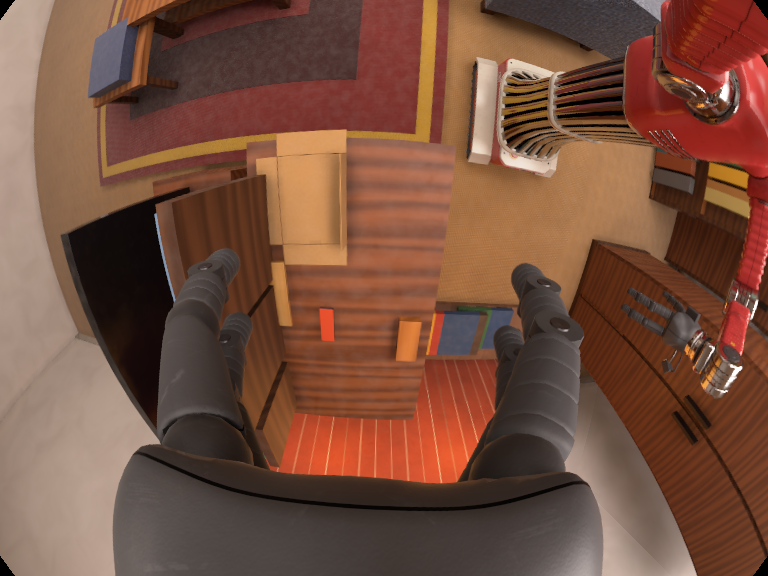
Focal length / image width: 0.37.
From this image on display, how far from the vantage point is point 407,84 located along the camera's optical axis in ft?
3.631

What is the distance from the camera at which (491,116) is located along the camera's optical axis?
1.083m

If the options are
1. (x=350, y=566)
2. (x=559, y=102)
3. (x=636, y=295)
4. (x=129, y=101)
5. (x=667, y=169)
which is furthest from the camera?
(x=667, y=169)

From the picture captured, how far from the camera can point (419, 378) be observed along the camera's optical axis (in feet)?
2.661

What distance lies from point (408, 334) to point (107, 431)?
231.7 centimetres

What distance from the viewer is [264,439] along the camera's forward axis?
0.580m

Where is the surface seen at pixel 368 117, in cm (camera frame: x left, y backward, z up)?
(7.5, -118.6, 82.0)

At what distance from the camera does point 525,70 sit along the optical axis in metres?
0.863

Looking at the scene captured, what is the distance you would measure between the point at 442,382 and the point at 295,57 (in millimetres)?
1997

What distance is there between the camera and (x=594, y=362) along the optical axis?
1.387m

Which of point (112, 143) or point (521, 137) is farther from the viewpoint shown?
point (112, 143)

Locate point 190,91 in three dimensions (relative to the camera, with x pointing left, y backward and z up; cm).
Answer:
(107.8, -103.6, 109.4)

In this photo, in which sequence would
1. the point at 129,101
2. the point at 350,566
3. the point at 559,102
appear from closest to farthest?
the point at 350,566 < the point at 559,102 < the point at 129,101

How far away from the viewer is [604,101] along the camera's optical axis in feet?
1.464

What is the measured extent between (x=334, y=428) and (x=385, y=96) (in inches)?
65.51

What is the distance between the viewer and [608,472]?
1.188 metres

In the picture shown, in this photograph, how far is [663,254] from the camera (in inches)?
59.20

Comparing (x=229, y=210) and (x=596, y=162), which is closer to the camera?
(x=229, y=210)

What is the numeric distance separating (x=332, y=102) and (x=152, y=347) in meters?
1.304

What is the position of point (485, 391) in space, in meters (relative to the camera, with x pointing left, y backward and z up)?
(-0.624, -1.579, -0.636)

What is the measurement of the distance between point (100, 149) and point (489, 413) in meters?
3.142

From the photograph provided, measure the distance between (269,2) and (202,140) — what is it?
85.8cm

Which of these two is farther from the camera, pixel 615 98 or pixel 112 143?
pixel 112 143
